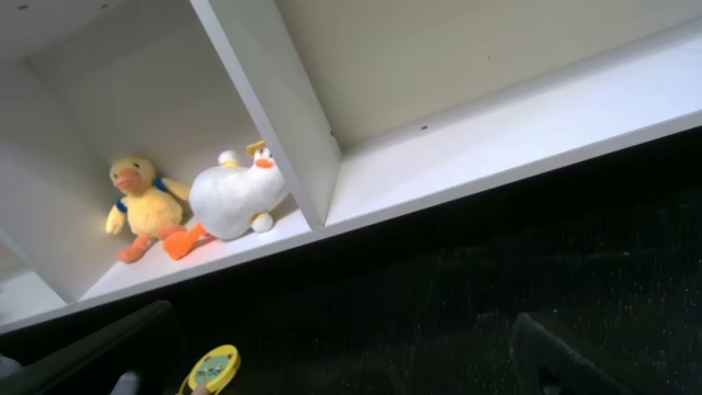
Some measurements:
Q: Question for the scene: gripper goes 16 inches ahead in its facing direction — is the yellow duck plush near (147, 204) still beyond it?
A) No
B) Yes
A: A) No
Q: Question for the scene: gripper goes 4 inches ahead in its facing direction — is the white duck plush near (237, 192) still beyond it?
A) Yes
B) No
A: A) Yes
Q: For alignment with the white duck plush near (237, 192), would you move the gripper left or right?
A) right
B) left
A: B) left
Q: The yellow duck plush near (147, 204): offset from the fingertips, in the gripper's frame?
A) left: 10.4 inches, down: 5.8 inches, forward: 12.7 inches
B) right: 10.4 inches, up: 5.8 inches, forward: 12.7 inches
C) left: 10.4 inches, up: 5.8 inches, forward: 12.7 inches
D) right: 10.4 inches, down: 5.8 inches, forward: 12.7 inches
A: A) left: 10.4 inches, down: 5.8 inches, forward: 12.7 inches
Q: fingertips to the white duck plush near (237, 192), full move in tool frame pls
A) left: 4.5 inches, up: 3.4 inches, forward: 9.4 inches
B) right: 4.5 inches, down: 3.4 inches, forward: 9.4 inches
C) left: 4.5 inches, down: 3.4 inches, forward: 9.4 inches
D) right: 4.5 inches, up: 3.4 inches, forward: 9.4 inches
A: C) left: 4.5 inches, down: 3.4 inches, forward: 9.4 inches
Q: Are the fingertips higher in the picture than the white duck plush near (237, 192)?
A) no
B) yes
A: A) no
